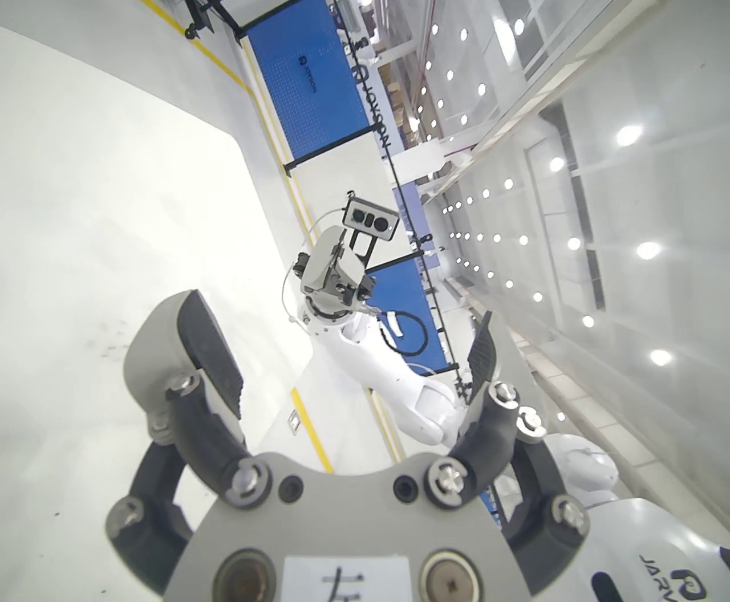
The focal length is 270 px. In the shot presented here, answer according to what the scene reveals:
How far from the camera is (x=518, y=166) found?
518.1cm

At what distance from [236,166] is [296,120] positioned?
2.660 m

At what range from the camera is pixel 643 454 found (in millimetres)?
4006

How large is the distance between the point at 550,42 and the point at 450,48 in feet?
8.777

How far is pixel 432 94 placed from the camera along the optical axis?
21.227ft

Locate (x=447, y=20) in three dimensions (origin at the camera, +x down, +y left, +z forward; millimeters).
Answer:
(-5621, -1850, 5057)

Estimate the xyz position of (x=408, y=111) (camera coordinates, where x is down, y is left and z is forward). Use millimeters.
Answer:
(-4730, -1341, 6654)

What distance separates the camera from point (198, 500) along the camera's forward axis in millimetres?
314

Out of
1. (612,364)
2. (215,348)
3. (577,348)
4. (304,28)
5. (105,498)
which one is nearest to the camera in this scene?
(215,348)

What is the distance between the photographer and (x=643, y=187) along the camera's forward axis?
3152 millimetres

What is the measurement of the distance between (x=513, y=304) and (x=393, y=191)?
5337 mm

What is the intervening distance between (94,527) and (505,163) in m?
6.987

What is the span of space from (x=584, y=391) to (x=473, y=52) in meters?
6.852

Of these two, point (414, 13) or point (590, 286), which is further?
point (414, 13)

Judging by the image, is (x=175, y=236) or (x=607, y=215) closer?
(x=175, y=236)

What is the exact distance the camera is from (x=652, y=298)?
3.476 metres

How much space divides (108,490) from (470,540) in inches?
12.95

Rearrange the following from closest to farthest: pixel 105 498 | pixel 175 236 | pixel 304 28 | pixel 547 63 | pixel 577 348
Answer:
pixel 105 498
pixel 175 236
pixel 304 28
pixel 547 63
pixel 577 348

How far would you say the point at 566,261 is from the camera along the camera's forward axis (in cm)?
484.3

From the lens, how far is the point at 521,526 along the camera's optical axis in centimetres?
6.5

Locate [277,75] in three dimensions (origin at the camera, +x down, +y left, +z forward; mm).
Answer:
(-2278, 784, 2650)

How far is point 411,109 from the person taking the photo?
6.656m

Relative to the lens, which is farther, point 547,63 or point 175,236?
point 547,63
